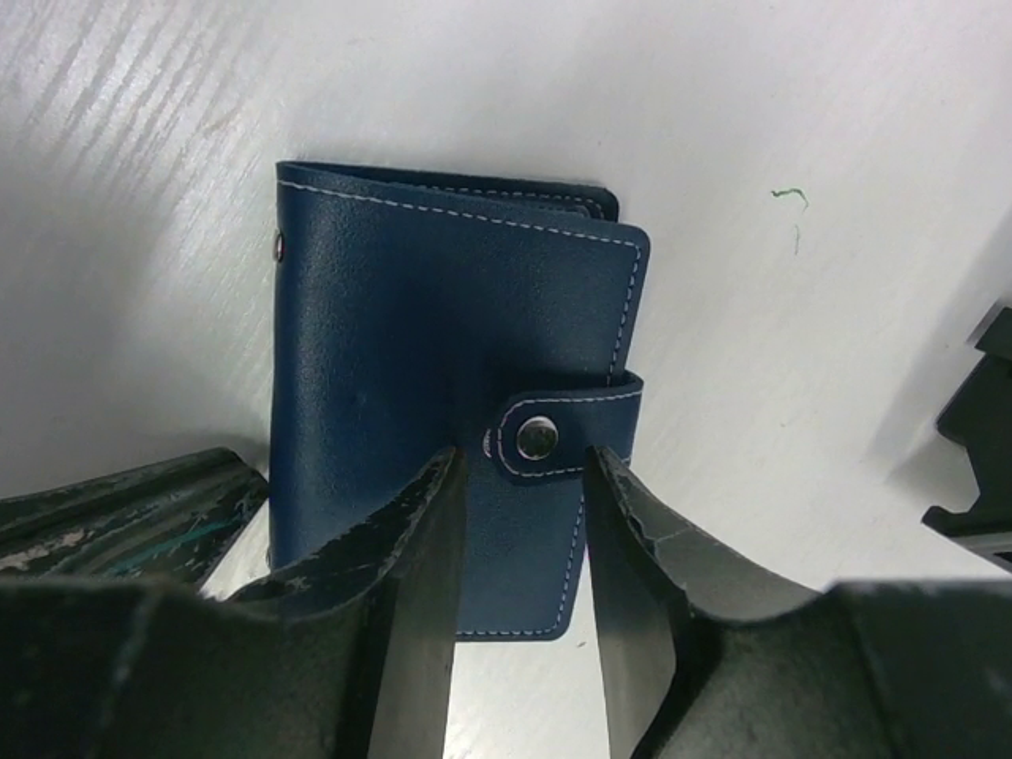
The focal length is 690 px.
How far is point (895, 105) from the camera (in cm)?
16.8
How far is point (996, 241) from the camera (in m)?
0.190
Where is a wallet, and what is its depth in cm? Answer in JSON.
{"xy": [457, 280], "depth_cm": 14.0}
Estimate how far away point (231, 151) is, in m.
0.136
